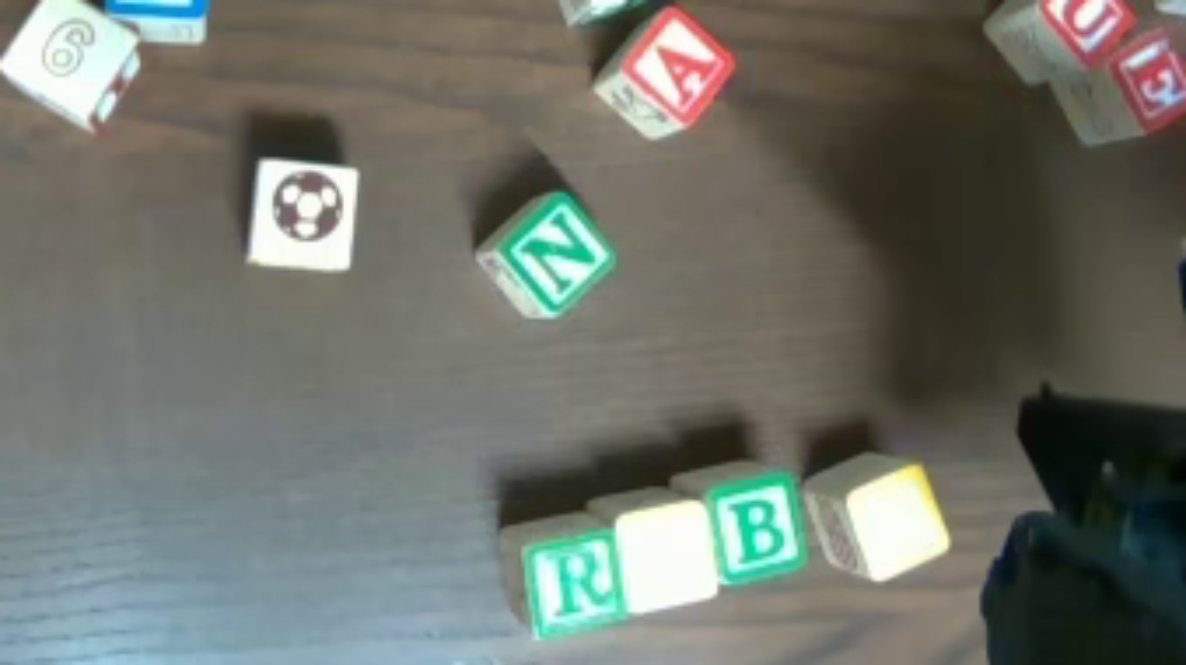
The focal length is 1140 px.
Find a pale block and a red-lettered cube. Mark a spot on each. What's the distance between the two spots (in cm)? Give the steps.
Pale block: pixel (883, 530), depth ≈ 36.0 cm
Red-lettered cube: pixel (1061, 22), depth ≈ 39.8 cm
Offset in the image plane ≈ 18.4 cm
Depth offset = 39.8 - 36.0 = 3.8 cm
Straight-line distance = √(offset in the image plane² + depth offset²) = √(18.4² + 3.8²) = 18.8 cm
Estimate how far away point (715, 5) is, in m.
0.407
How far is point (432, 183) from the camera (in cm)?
37.9
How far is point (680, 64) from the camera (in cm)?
36.7
